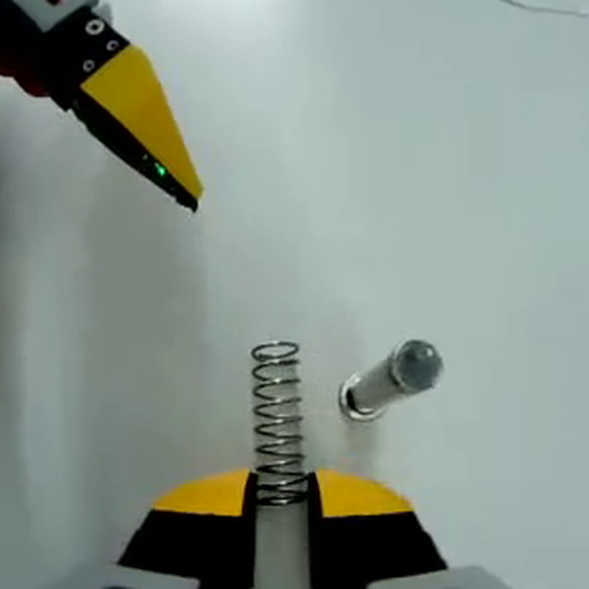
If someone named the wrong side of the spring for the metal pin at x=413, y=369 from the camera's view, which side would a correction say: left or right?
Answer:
right
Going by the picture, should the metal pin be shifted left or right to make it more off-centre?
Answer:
right
